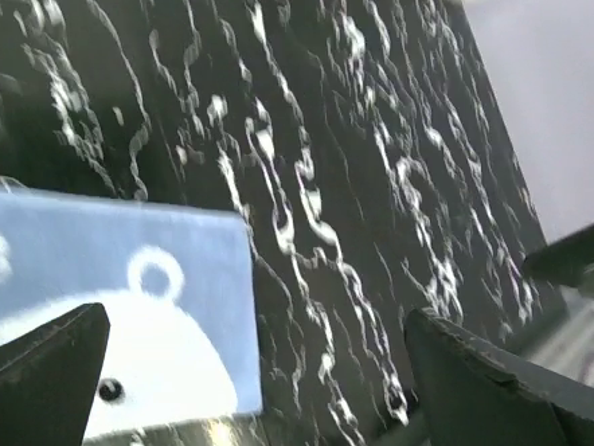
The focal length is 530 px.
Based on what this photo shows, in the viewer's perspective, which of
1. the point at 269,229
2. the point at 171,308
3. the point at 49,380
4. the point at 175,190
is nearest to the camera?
the point at 49,380

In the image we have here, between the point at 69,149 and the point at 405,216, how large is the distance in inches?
12.54

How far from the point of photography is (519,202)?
26.96 inches

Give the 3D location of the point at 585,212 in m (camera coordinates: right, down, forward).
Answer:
(0.388, -0.012, 0.730)

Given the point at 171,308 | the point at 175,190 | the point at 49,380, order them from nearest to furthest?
1. the point at 49,380
2. the point at 171,308
3. the point at 175,190

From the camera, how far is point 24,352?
3.91 inches

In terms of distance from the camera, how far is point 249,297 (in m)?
0.346

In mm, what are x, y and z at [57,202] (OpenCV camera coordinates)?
(-131, -11, 280)

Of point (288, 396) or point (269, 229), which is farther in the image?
point (269, 229)

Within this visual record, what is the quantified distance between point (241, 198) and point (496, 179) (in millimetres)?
396

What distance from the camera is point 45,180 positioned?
0.956 ft

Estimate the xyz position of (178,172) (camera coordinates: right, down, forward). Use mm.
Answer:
(-81, -34, 353)

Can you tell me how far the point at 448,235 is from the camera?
555mm

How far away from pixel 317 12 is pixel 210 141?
203 mm

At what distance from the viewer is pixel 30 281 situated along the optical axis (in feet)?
0.841

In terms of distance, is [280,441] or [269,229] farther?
[269,229]

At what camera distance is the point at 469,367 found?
0.109m

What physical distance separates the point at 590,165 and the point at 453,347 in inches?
27.40

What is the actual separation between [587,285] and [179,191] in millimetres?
242

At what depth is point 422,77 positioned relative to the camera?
60.3 centimetres

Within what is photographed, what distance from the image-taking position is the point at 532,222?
69.7 centimetres

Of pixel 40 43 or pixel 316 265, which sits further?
pixel 316 265

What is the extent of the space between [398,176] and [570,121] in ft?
1.101
